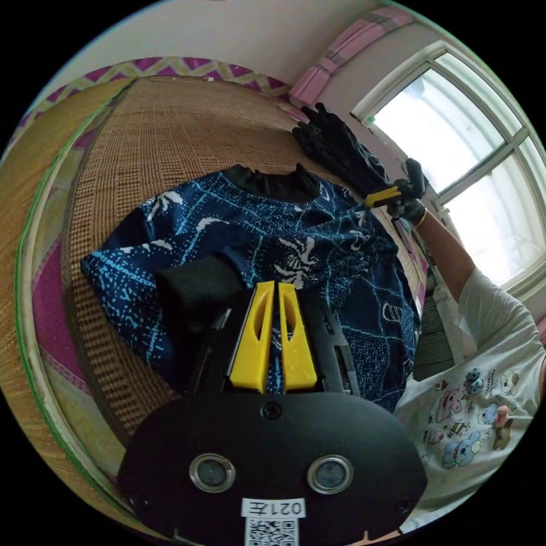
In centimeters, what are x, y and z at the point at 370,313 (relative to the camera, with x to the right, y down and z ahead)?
(20.2, 8.1, 30.4)

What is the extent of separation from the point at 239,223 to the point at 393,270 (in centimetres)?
47.1

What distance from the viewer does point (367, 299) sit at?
319 mm

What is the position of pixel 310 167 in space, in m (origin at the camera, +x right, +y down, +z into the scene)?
(0.121, -0.353, 0.490)

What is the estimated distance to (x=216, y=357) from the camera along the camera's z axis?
68mm

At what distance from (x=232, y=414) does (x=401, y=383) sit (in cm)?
47.6

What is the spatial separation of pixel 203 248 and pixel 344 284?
24.4 centimetres

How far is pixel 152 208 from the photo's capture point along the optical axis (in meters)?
0.174

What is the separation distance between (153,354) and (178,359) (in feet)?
0.072

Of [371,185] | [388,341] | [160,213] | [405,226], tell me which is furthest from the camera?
[405,226]

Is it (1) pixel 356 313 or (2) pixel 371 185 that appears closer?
(1) pixel 356 313

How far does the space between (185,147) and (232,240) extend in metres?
0.256

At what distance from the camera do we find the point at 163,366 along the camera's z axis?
0.112 meters

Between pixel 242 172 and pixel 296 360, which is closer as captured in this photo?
pixel 296 360

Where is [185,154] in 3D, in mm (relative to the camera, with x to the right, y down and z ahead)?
(-172, -235, 258)

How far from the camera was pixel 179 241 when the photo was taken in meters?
0.177

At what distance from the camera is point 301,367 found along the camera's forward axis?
64 millimetres

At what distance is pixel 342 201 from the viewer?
464 mm

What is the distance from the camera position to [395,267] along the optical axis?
454 mm

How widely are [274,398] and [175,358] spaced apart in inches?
4.58

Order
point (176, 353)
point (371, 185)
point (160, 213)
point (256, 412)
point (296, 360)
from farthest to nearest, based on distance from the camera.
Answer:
point (371, 185) > point (160, 213) > point (176, 353) > point (296, 360) > point (256, 412)

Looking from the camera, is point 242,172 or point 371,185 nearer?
point 242,172

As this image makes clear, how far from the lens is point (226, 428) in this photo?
0.124 feet
